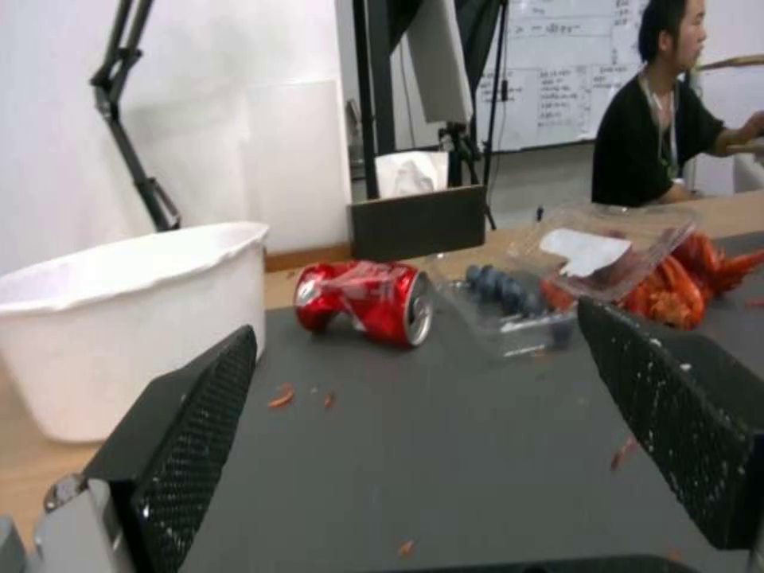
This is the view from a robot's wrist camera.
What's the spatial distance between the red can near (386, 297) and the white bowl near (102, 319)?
0.211 m
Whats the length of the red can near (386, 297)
0.136 m
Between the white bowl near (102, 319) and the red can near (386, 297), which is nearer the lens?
the white bowl
